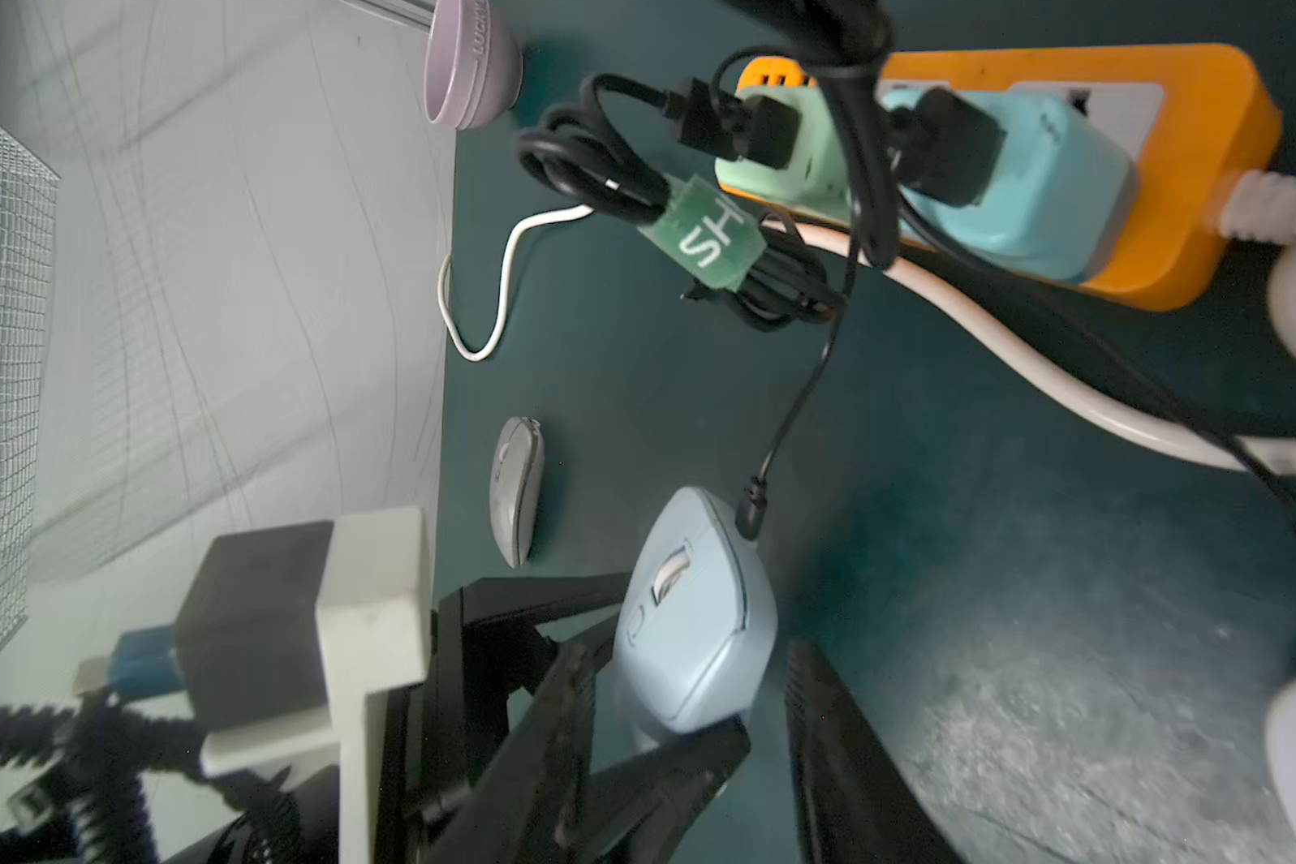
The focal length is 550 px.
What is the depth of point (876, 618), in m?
0.20
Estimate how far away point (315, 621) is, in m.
0.12
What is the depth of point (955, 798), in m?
0.17
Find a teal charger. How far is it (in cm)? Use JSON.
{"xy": [1048, 212], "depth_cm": 10.2}
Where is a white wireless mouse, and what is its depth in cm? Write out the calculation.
Location: (518, 449)
Endpoints: (502, 554), (526, 418)
Apparent size = √((526 - 502)² + (554 - 418)²) = 138 px
Physical size ≈ 10.5 cm
Depth = focal length × physical size / apparent size = 550 × 10.5 / 138 = 41.8 cm
